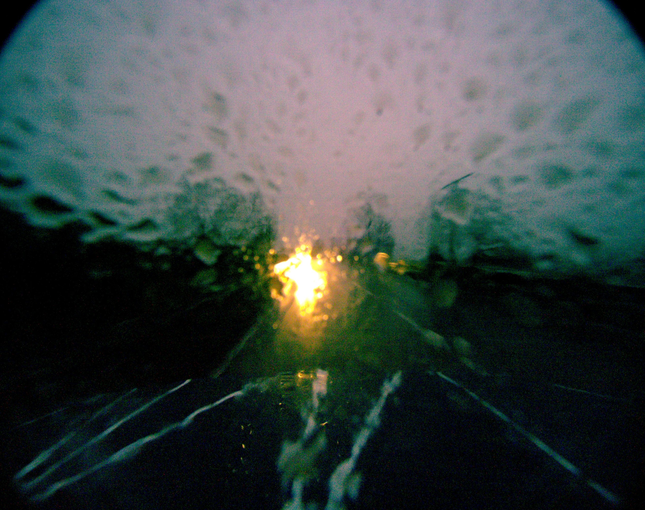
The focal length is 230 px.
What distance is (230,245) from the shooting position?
2932 centimetres

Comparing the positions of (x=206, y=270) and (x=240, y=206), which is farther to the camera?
(x=240, y=206)

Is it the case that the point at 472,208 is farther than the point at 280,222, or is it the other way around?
the point at 472,208

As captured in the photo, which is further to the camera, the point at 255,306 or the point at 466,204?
the point at 466,204

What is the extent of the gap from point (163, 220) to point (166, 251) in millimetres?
3713

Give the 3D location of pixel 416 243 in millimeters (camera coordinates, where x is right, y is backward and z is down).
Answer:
(8056, -19704, -1203)

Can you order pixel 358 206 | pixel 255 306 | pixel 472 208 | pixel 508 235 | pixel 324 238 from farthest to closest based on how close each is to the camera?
pixel 324 238 → pixel 358 206 → pixel 472 208 → pixel 508 235 → pixel 255 306

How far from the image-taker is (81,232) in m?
8.75

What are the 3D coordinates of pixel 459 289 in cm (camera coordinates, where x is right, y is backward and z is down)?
(572, -953, 136)

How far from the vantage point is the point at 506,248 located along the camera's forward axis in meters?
33.8

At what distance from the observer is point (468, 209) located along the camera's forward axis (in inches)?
1375

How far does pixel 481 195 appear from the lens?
113ft

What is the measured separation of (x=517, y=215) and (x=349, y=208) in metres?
40.1

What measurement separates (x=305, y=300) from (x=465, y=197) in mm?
21212

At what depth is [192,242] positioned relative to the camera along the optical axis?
29.0m

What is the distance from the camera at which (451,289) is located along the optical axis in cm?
951

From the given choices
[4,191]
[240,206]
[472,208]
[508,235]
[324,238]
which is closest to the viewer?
[4,191]

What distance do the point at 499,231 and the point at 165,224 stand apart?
47284mm

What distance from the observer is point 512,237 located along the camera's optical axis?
104 ft

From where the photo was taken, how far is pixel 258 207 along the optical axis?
27.2 m

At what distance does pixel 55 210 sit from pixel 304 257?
50.0 metres

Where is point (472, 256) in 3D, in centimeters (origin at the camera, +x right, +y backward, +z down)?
(2358, -3580, -21)

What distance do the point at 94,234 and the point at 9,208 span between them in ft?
13.5
